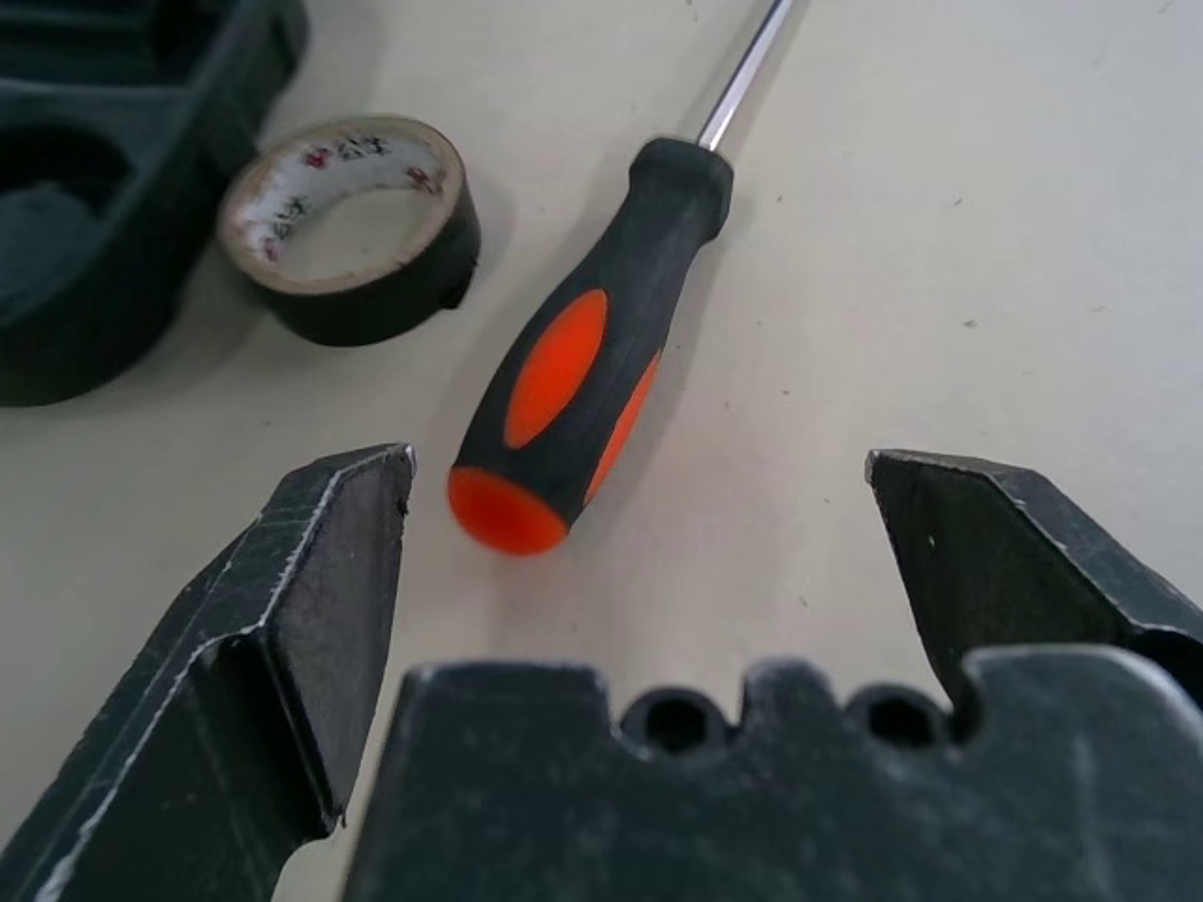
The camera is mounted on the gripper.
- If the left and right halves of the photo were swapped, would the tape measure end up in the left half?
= no
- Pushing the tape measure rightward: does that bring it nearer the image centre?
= yes
